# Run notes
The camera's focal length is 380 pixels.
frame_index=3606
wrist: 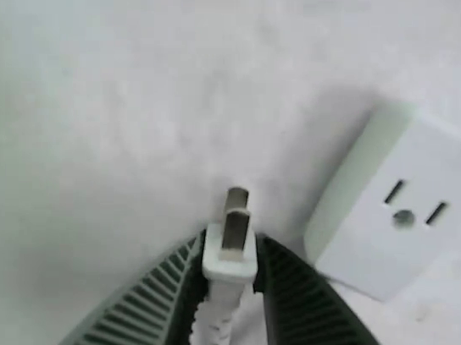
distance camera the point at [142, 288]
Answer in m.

Approximately 0.099 m

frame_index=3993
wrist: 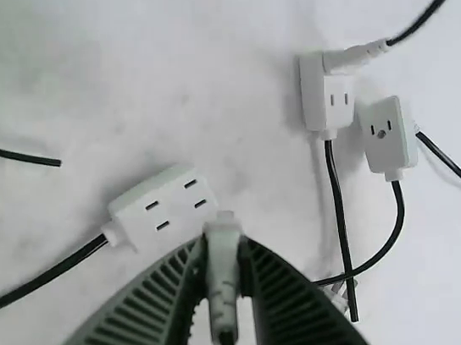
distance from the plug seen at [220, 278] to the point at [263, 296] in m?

Approximately 0.017 m

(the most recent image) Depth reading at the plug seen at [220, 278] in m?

Approximately 0.114 m

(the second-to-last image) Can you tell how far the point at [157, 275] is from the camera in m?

Approximately 0.106 m

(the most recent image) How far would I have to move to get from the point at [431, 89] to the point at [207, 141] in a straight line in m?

Approximately 0.183 m

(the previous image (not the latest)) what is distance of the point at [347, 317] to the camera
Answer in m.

Approximately 0.094 m

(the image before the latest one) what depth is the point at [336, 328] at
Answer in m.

Approximately 0.092 m

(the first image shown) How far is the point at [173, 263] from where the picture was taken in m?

Approximately 0.115 m

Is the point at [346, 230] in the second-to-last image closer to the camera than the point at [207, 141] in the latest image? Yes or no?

Yes

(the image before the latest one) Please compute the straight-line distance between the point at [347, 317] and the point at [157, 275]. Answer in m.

Approximately 0.050 m

